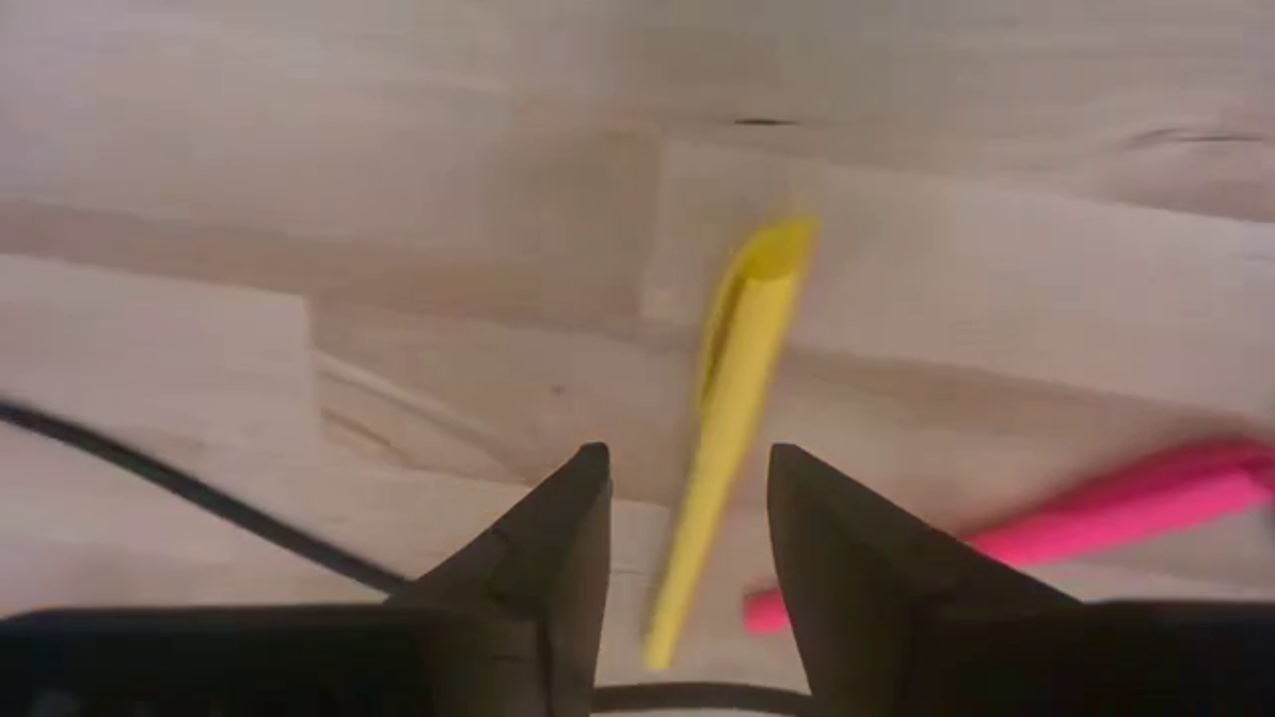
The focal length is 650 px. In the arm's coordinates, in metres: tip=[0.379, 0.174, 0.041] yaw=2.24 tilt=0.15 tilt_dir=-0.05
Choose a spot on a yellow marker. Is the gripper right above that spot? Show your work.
Yellow marker: pixel (728, 417)
Spot straight below the gripper: (696, 356)
Error right in the picture ≈ 0.008 m
Error up in the picture ≈ -0.011 m
Picture right, in the arm's axes = (cos(yaw), sin(yaw)) = (cos(2.24), sin(2.24)) = (-0.620, 0.784)
Picture up, in the arm's axes = (-sin(yaw), cos(yaw)) = (-0.784, -0.620)
Move = error right × picture right + error up × picture up = 0.008 × (-0.620, 0.784) + (-0.011) × (-0.784, -0.620) = (0.004, 0.013) m
Target = tip + move = (0.379, 0.174) + (0.004, 0.013) = (0.383, 0.187) m
Length of the move = √(0.004² + 0.013²) = 0.014 m
Lined up (within 0.02 m)? 0.014 < 0.02, so yes
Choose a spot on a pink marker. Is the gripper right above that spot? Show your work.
Pink marker: pixel (1116, 506)
Spot straight below the gripper: (696, 356)
Error right in the picture ≈ 0.103 m
Error up in the picture ≈ -0.034 m
Picture right, in the arm's axes = (cos(yaw), sin(yaw)) = (cos(2.24), sin(2.24)) = (-0.620, 0.784)
Picture up, in the arm's axes = (-sin(yaw), cos(yaw)) = (-0.784, -0.620)
Move = error right × picture right + error up × picture up = 0.103 × (-0.620, 0.784) + (-0.034) × (-0.784, -0.620) = (-0.037, 0.102) m
Target = tip + move = (0.379, 0.174) + (-0.037, 0.102) = (0.342, 0.276) m
Length of the move = √((-0.037)² + 0.102²) = 0.109 m
Lined up (within 0.02 m)? 0.109 ≥ 0.02, so no
